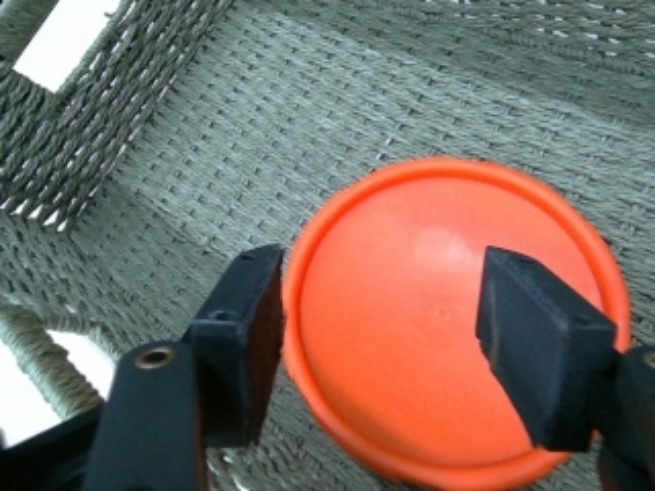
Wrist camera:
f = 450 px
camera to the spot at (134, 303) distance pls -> Depth: 29.2 centimetres.
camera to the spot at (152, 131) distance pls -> Depth: 33.9 centimetres.
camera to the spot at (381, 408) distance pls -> Depth: 20.5 centimetres.
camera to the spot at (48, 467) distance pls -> Depth: 6.2 centimetres.
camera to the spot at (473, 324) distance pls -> Depth: 20.5 centimetres.
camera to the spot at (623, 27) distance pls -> Depth: 20.0 centimetres.
